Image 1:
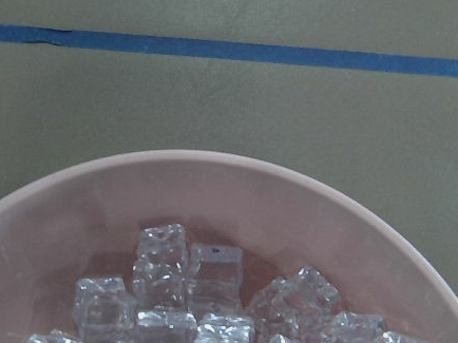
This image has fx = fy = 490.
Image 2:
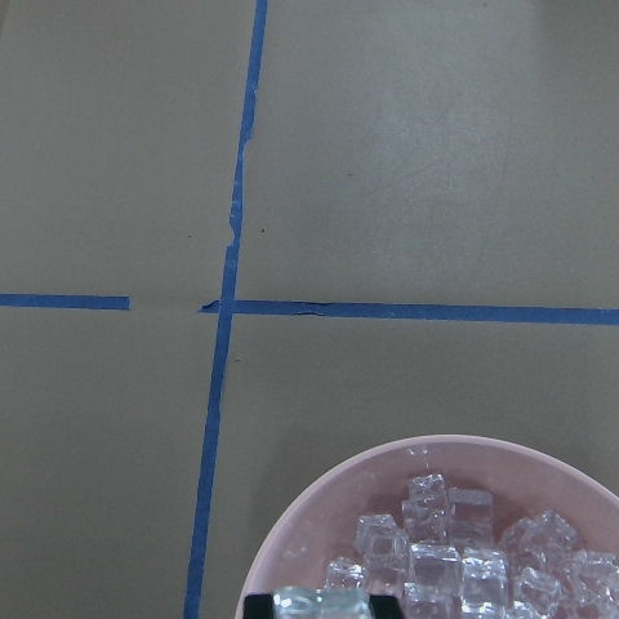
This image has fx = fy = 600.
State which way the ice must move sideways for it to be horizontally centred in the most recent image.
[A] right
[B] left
B
